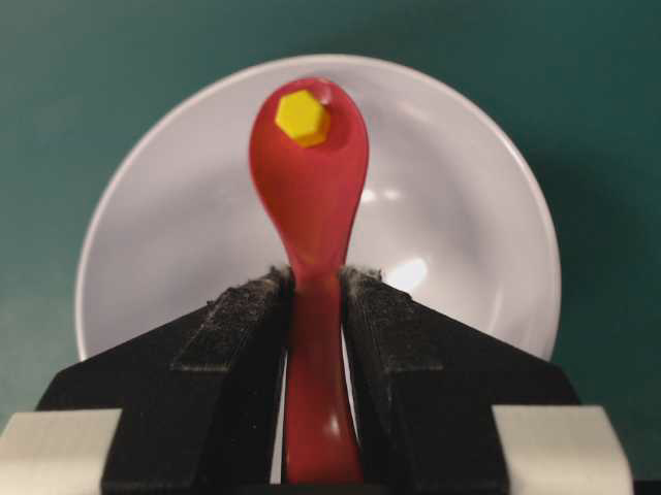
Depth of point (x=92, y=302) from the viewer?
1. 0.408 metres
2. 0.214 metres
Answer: 2.
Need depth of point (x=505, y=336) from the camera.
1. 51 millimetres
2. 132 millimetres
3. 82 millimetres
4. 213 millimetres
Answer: 4.
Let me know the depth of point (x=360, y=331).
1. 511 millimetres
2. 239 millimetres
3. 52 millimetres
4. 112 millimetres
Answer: 4.
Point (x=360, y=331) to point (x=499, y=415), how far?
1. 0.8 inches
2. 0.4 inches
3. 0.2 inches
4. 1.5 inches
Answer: 4.
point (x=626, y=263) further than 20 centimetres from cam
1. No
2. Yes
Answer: 2.
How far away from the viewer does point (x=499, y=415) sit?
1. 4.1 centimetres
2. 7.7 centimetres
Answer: 2.
